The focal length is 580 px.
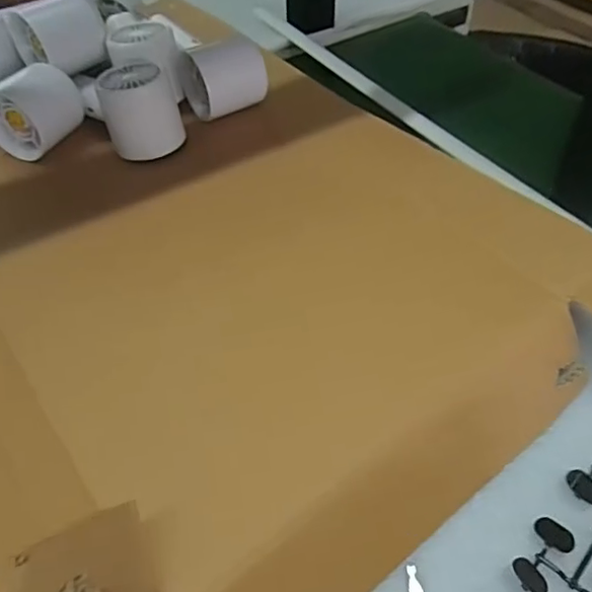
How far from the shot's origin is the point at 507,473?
317 millimetres

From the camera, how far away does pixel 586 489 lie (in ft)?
1.005

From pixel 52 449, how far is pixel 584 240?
327 mm

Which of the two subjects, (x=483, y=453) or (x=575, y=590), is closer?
(x=575, y=590)

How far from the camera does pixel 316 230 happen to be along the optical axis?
40.3cm

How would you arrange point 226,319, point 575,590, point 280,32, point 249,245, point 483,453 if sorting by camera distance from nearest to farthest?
point 575,590 < point 483,453 < point 226,319 < point 249,245 < point 280,32

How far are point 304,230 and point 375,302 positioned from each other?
0.267ft

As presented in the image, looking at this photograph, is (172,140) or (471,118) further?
(471,118)

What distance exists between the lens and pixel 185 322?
1.204ft

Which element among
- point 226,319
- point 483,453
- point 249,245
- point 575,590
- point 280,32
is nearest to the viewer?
point 575,590

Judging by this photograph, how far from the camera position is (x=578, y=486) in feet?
1.009

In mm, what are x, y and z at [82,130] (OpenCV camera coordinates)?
(-175, -136, 474)

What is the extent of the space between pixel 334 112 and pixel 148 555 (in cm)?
35.9

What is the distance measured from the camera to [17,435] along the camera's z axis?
0.288m

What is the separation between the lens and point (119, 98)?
0.423 meters

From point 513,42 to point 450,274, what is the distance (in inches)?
33.87

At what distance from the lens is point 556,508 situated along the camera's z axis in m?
0.302

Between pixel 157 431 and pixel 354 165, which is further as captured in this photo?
pixel 354 165

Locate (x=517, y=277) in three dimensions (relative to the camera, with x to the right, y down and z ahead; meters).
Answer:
(0.134, -0.011, 0.350)

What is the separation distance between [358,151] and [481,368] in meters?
0.197

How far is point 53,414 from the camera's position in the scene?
0.997 feet

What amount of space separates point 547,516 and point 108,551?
0.712 feet

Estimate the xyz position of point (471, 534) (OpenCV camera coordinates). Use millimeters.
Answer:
(90, 123, 297)
